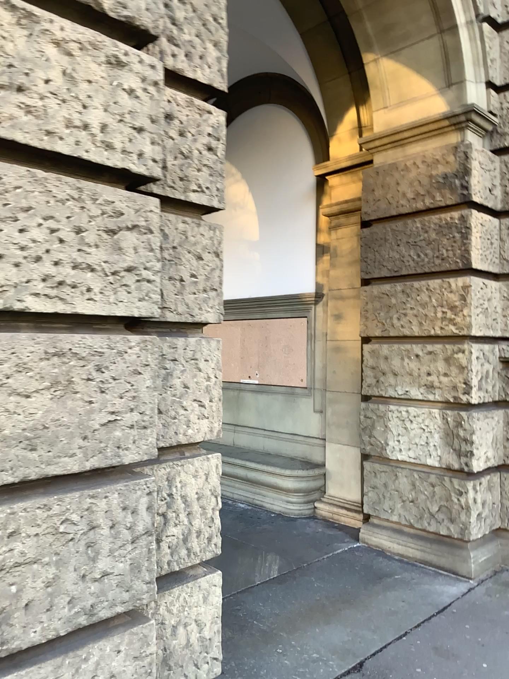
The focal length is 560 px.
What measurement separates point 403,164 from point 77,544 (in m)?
3.95

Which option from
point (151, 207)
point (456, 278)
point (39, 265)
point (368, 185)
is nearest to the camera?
point (39, 265)

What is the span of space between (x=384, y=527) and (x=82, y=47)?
4195mm

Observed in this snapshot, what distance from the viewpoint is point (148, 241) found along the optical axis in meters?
2.04

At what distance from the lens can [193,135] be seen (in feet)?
7.87

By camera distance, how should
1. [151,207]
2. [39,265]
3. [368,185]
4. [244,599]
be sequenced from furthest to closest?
[368,185] → [244,599] → [151,207] → [39,265]

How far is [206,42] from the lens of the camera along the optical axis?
2406 millimetres

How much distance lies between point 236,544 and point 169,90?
3.76m

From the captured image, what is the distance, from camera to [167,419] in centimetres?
216

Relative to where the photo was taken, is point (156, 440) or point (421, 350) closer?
point (156, 440)

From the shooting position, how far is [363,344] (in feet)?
16.3

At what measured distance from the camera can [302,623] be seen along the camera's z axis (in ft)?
11.2

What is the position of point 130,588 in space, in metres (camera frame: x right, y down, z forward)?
(-0.43, 0.89, 1.96)

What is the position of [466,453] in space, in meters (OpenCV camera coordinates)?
(1.60, 0.91, 4.24)

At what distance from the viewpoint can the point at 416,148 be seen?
461cm

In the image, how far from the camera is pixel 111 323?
6.82ft

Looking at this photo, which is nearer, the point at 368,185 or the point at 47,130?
the point at 47,130

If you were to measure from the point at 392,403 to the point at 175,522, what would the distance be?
2835 mm

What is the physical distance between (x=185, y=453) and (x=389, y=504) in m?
2.82

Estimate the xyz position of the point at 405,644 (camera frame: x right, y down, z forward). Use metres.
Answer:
(0.86, 1.77, 3.19)

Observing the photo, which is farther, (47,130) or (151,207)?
(151,207)

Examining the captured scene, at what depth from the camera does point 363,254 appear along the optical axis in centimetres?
500

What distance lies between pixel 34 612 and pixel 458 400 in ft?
11.2
